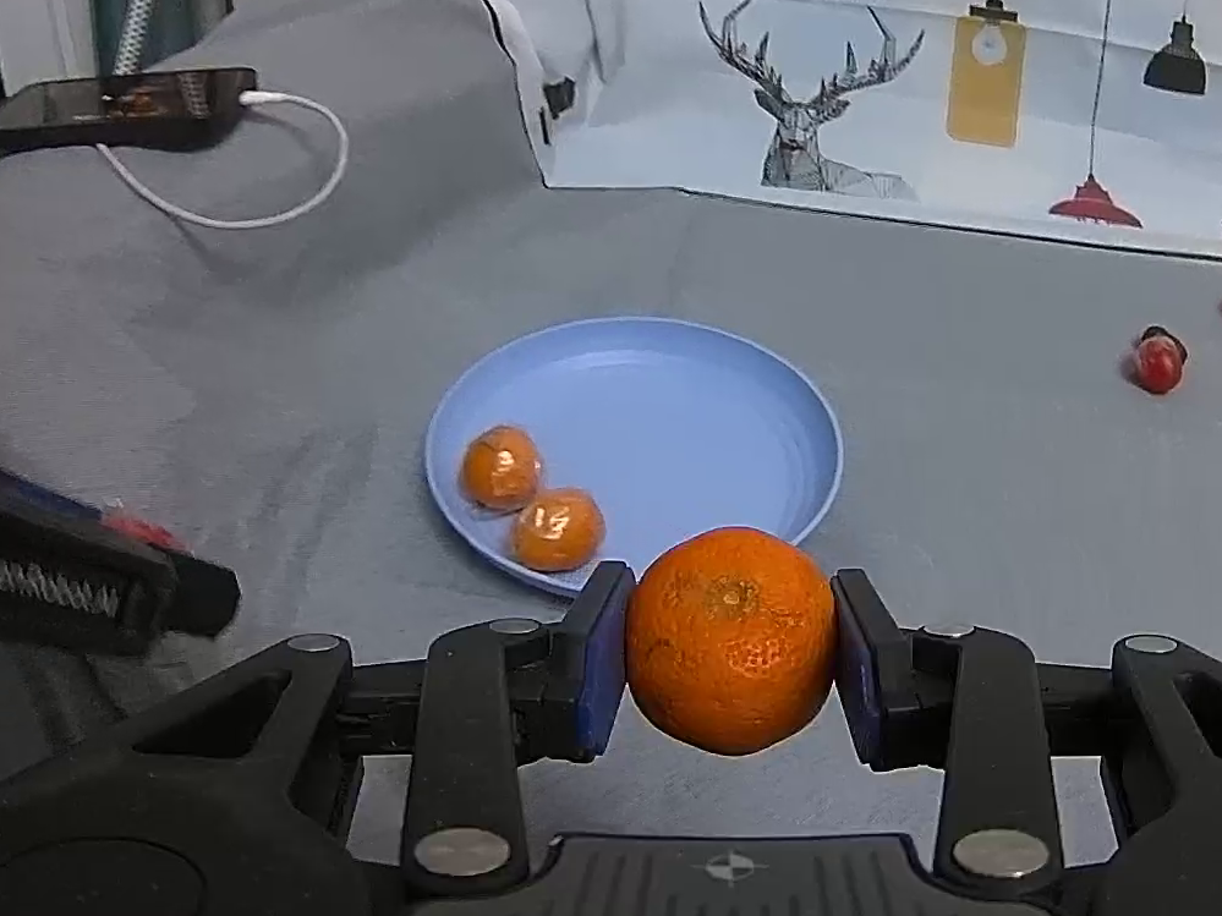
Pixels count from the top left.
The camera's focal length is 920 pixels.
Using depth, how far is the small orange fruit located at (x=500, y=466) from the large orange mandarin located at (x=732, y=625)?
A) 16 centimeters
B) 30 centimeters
B
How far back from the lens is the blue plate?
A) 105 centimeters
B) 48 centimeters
B
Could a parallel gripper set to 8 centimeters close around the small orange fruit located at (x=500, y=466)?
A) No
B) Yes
B
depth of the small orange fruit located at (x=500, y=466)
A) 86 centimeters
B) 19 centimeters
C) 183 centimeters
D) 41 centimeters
D
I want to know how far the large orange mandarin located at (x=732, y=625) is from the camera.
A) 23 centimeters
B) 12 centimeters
B
